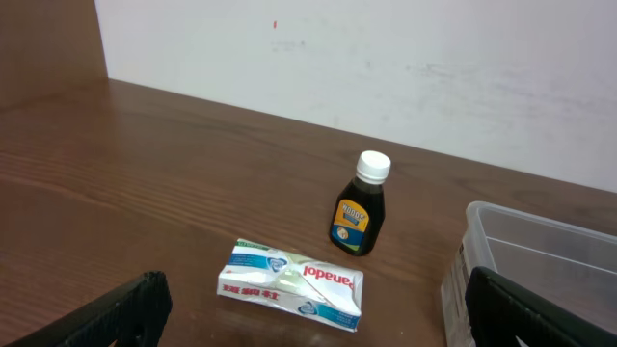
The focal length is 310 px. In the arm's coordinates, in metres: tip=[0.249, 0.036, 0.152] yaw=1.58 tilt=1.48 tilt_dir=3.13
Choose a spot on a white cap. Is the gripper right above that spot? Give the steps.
White cap: at (371, 169)
Where the gripper would land: below the picture
Gap right in the picture: about 0.068 m
Gap up in the picture: about 0.185 m
Picture right, in the arm's axes = (cos(yaw), sin(yaw)) = (cos(1.58), sin(1.58)) = (-0.009, 1.000)
Picture up, in the arm's axes = (-sin(yaw), cos(yaw)) = (-1.000, -0.009)
Move = gap right * picture right + gap up * picture up = 0.068 * (-0.009, 1.000) + 0.185 * (-1.000, -0.009) = (-0.186, 0.066) m
New position = tip + move = (0.249, 0.036) + (-0.186, 0.066) = (0.063, 0.102) m
Distance to move = sqrt((-0.186)^2 + 0.066^2) = 0.197 m
Lined up (within 0.02 m)? 0.197 >= 0.02, so no
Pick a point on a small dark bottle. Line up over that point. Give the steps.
Small dark bottle: at (359, 216)
Where the gripper would land: below the picture
Gap right in the picture: about 0.070 m
Gap up in the picture: about 0.182 m
Picture right, in the arm's axes = (cos(yaw), sin(yaw)) = (cos(1.58), sin(1.58)) = (-0.009, 1.000)
Picture up, in the arm's axes = (-sin(yaw), cos(yaw)) = (-1.000, -0.009)
Move = gap right * picture right + gap up * picture up = 0.070 * (-0.009, 1.000) + 0.182 * (-1.000, -0.009) = (-0.183, 0.068) m
New position = tip + move = (0.249, 0.036) + (-0.183, 0.068) = (0.066, 0.104) m
Distance to move = sqrt((-0.183)^2 + 0.068^2) = 0.195 m
Lined up to begin with (within 0.02 m)? 0.195 >= 0.02, so no
